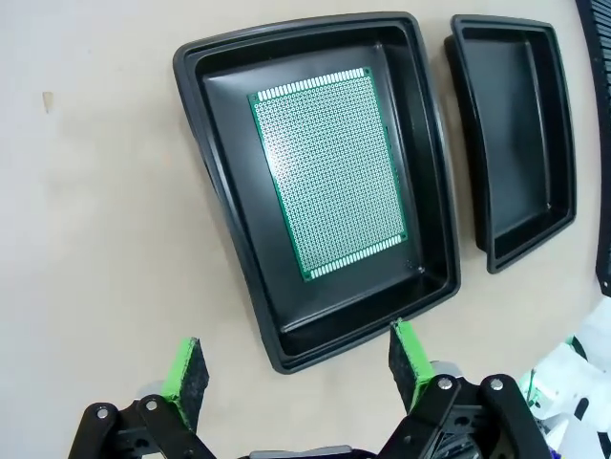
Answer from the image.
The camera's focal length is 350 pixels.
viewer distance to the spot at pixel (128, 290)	7.3 in
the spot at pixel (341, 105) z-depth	7.8 in
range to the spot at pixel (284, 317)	8.6 in
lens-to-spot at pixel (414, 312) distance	8.5 in
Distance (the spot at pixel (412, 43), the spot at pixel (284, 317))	7.3 in
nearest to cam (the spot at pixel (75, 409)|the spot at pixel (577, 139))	the spot at pixel (75, 409)
